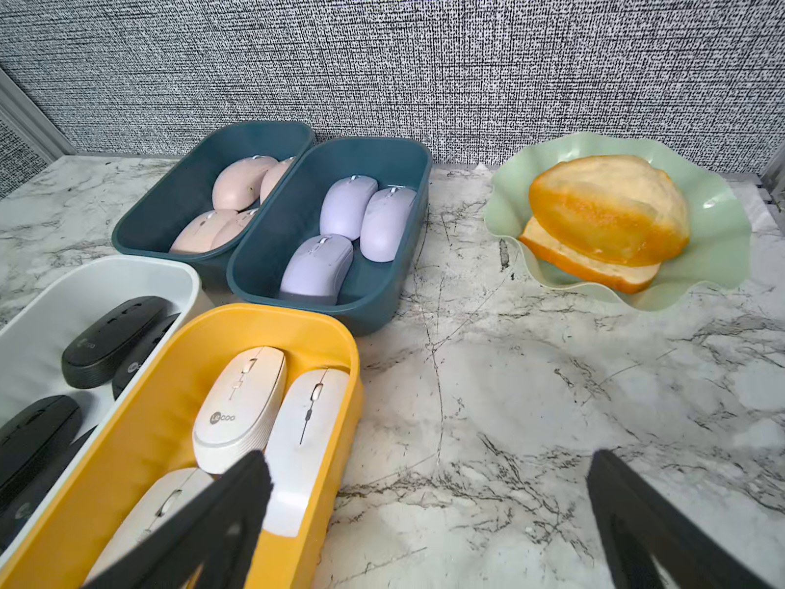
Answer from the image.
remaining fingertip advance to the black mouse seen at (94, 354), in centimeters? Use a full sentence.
Along the gripper's pointing direction, the black mouse seen at (94, 354) lies ahead of the fingertips by 18.1 centimeters.
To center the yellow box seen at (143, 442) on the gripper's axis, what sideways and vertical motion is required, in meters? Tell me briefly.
It's 0.216 meters to the left and 0.119 meters down.
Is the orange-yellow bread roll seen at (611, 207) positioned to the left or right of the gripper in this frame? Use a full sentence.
Relative to the gripper, the orange-yellow bread roll seen at (611, 207) is on the right.
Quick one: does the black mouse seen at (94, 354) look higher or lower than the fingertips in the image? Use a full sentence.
The black mouse seen at (94, 354) is higher in the image.
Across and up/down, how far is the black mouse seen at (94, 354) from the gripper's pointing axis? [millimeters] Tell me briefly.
Shift 312 millimeters to the left and 100 millimeters down.
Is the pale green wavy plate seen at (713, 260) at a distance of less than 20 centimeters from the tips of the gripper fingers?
No.
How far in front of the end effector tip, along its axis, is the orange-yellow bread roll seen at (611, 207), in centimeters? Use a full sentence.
To be level with the orange-yellow bread roll seen at (611, 207), the gripper must still advance 22.1 centimeters.
